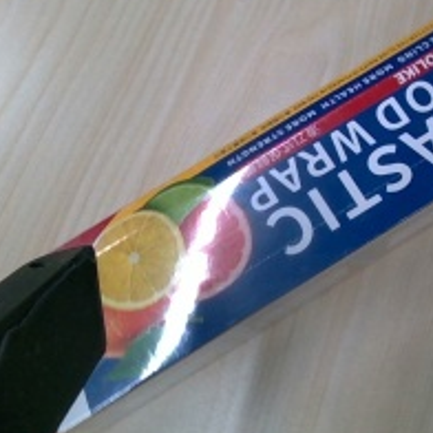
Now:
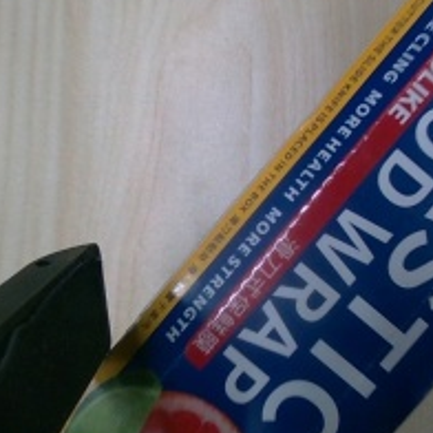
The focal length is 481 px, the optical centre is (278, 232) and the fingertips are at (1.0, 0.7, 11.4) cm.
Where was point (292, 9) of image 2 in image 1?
[363, 41]
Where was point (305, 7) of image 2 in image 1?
[372, 42]
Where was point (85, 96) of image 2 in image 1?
[210, 57]
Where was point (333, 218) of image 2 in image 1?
[344, 123]
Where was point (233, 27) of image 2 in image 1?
[321, 41]
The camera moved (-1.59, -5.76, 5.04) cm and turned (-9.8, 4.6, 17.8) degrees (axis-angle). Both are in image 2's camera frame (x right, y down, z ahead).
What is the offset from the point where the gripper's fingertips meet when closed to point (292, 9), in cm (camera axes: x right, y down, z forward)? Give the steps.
In image 1: (363, 41)
Lens distortion: small
With the camera's turn undone = (363, 41) rotated by (9.8, -4.6, -17.8) degrees = (249, -72)
Parallax in y = -72 − 9 = -81 px
Pixels from centre = -72 − 232 = -304 px
Depth = (focal length × move down − pixels from centre × move ahead) ÷ parallax = (481 × (-5.76) − (-304) × 5.04) ÷ (-81) = (-2770.56 − (-1532.16)) ÷ (-81) = -1238.4 ÷ (-81) = 15.3 cm
Right of the camera = (x − centre x) × depth ÷ focal length = (292 − 278) × 15.3 ÷ 481 = 0.4 cm
Down from the camera = (y − centre y) × depth ÷ focal length = (9 − 232) × 15.3 ÷ 481 = -7.1 cm
Offset = (right, down, depth) − fingertips = (0.4, -7.1, 15.3) − (1.0, 0.7, 11.4) = (-0.6, -7.8, 3.9) cm
Between the fingers? no
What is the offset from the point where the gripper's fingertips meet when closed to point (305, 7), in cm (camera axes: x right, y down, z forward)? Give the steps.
In image 1: (372, 42)
Lens distortion: small
With the camera's turn undone = (372, 42) rotated by (9.8, -4.6, -17.8) degrees = (259, -74)
Parallax in y = -74 − 7 = -81 px
Pixels from centre = -74 − 232 = -306 px
Depth = (focal length × move down − pixels from centre × move ahead) ÷ parallax = (481 × (-5.76) − (-306) × 5.04) ÷ (-81) = (-2770.56 − (-1542.24)) ÷ (-81) = -1228.32 ÷ (-81) = 15.2 cm
Right of the camera = (x − centre x) × depth ÷ focal length = (305 − 278) × 15.2 ÷ 481 = 0.9 cm
Down from the camera = (y − centre y) × depth ÷ focal length = (7 − 232) × 15.2 ÷ 481 = -7.1 cm
Offset = (right, down, depth) − fingertips = (0.9, -7.1, 15.2) − (1.0, 0.7, 11.4) = (-0.1, -7.8, 3.8) cm
Between the fingers? no
